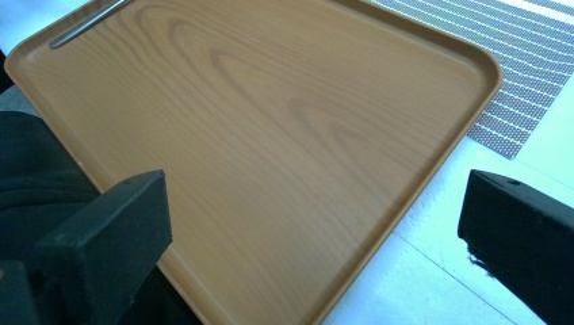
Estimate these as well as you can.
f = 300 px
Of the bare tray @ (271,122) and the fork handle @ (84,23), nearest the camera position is the bare tray.
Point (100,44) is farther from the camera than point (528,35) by 5.1 centimetres.
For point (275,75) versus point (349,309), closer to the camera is point (349,309).
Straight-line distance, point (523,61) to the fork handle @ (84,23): 41.5 centimetres.
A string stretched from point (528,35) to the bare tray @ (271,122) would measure 22.5 centimetres.
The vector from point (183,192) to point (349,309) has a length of 12.7 centimetres.
